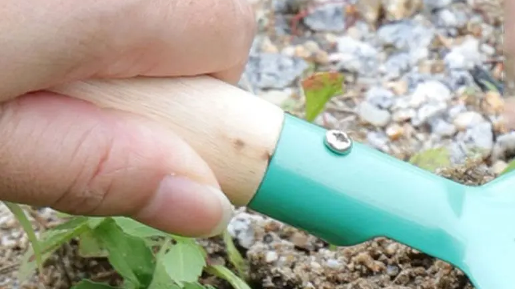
How much is the width of the pebble at pixel (327, 18)?

About 1.1 centimetres.

Find the true width of the tool neck.

About 2.6 centimetres.

Along its longest axis, how long is the tool neck?

About 5.1 centimetres.

Would you say the garden hand tool or the small stone at pixel (274, 70) is farther from the camera?

The small stone.

What depth would a depth sensor at the camera report for the tool neck?

About 34.9 centimetres.

